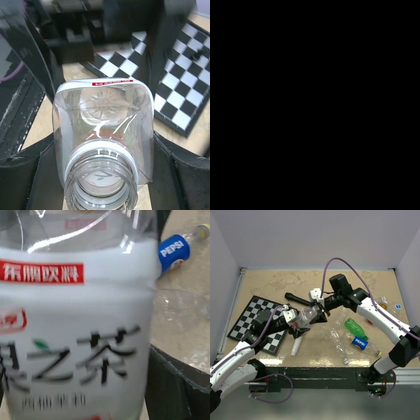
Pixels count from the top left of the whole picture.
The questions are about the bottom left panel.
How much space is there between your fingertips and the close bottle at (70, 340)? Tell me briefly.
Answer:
Approximately 68 mm.
